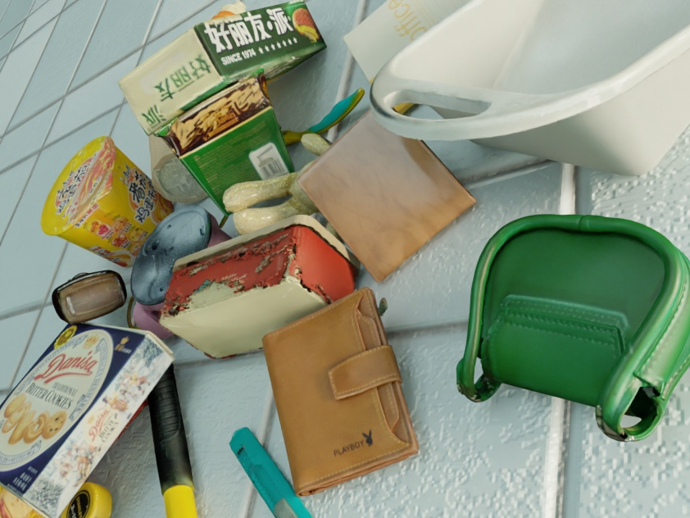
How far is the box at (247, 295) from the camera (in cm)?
64.9
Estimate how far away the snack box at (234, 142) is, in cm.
73.5
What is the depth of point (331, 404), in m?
0.540
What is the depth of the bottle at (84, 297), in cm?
86.3
